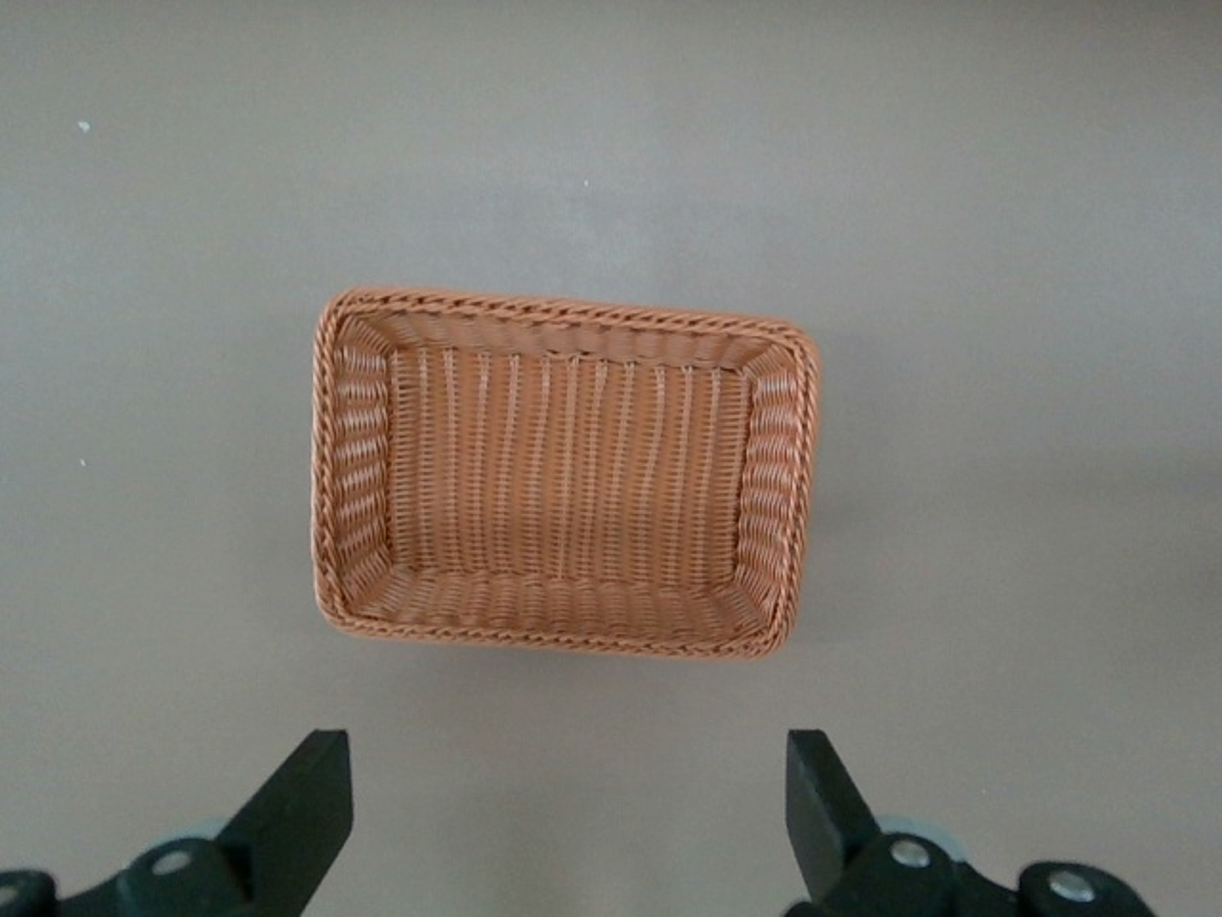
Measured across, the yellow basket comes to 242 millimetres.
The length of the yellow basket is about 342 millimetres.
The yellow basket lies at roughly 569 millimetres from the camera.
